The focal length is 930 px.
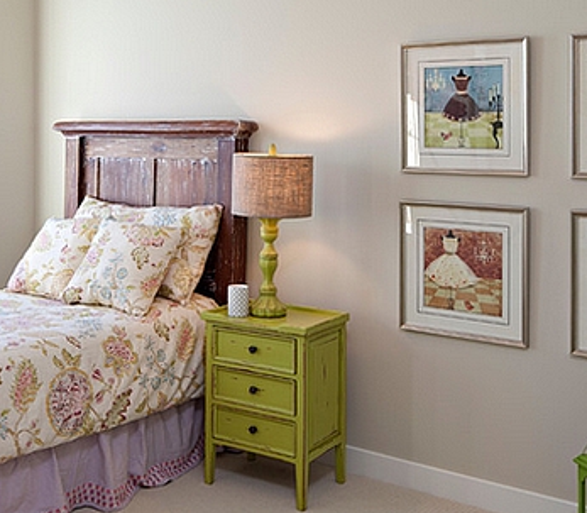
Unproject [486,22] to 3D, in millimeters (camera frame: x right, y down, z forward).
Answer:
(686, -835, 3392)

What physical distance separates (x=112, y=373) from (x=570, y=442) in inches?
64.8

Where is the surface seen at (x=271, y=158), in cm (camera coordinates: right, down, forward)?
(-9, -37, 355)

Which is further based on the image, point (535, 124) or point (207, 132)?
point (207, 132)

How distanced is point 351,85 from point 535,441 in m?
1.53

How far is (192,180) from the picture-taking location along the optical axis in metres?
4.12

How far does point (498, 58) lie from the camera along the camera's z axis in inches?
132

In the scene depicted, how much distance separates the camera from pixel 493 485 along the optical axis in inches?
137

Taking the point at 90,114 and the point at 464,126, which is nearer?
the point at 464,126

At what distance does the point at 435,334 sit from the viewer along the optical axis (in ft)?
11.8

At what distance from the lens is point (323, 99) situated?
150 inches

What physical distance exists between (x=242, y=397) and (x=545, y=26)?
1.73m

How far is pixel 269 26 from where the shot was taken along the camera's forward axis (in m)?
3.94

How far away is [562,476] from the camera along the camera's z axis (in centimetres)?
333

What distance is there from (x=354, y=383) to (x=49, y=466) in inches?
50.1

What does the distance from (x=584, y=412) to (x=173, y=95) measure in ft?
7.40

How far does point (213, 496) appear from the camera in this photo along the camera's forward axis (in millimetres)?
3574

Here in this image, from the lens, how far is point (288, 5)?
12.7 ft

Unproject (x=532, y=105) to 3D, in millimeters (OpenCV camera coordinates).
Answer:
(829, -525, 3316)

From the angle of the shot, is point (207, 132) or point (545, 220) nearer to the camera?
point (545, 220)

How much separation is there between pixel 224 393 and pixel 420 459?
0.81m
